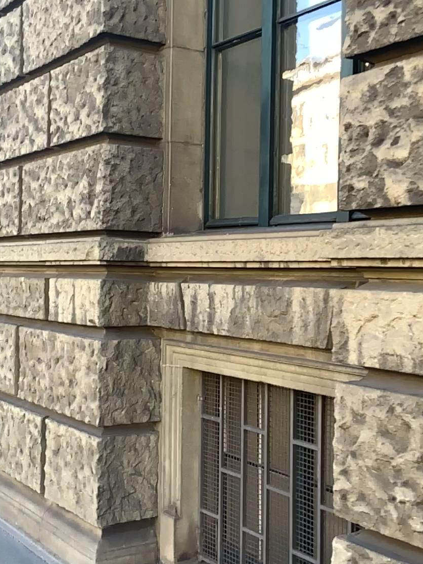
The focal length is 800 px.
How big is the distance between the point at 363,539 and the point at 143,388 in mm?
1787

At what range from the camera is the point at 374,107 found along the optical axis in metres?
2.56

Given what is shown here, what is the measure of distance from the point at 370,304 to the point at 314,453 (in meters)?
1.14

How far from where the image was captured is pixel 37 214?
15.3ft

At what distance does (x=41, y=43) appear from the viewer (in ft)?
15.5

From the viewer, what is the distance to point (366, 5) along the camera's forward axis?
8.46 feet

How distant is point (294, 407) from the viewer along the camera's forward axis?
364 cm

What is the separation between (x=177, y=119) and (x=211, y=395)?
149 cm

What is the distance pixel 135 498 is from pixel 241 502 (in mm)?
589

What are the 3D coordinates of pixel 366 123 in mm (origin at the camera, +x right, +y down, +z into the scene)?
(496, -510, 2586)

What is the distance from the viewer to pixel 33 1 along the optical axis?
4802 mm

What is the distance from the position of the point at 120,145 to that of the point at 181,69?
0.57m

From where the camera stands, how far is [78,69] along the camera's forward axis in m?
4.41

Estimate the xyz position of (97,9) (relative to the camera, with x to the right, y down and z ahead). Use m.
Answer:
(-0.62, -1.48, 4.26)

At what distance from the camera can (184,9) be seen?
4.35 metres

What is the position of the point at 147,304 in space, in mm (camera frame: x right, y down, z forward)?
(-335, 119, 4145)

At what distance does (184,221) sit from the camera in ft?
14.3

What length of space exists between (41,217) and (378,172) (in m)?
2.57
